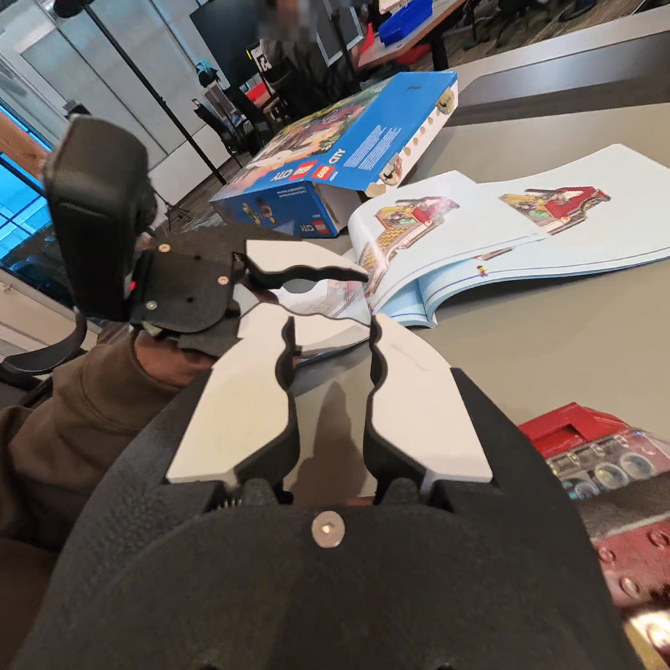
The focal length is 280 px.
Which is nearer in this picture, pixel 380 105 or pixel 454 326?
pixel 454 326

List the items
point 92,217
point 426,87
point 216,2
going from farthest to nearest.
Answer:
point 216,2, point 426,87, point 92,217

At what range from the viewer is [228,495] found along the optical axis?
2.52 inches

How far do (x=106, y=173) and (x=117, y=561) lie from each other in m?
0.115

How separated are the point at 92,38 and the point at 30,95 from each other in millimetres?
1276

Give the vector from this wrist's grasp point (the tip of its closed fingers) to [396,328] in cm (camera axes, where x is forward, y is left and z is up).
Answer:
(-3.1, -2.6, -0.6)

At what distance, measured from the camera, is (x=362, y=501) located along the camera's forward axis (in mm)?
163

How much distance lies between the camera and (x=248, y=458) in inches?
2.59

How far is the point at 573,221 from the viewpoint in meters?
0.198

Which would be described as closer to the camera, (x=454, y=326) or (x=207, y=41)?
(x=454, y=326)

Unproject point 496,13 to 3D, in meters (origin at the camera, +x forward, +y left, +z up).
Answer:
(3.073, -1.768, 3.520)

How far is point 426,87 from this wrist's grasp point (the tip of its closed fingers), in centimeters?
35.4

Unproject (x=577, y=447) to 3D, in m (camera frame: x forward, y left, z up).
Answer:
(0.102, -0.088, -0.041)

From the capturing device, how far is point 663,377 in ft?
0.435

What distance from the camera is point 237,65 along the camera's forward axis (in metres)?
3.980

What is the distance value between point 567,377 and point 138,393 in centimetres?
28.4

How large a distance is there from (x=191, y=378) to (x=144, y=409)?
0.056 meters

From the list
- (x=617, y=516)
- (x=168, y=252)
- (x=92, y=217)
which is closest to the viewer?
(x=617, y=516)

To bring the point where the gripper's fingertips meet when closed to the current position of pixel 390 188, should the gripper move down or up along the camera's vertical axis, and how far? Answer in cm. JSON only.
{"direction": "up", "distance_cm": 14.0}

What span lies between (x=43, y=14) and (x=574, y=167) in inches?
269.45

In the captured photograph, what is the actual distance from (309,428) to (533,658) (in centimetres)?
18.1

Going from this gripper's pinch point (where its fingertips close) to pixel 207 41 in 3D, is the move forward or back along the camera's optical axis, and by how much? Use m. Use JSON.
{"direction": "forward", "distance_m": 3.690}

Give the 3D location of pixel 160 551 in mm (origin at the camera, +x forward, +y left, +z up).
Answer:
(47, 29, -36)

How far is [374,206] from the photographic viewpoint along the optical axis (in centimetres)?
26.4

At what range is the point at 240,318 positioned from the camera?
6.94 inches

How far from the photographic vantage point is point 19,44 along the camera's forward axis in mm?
3737
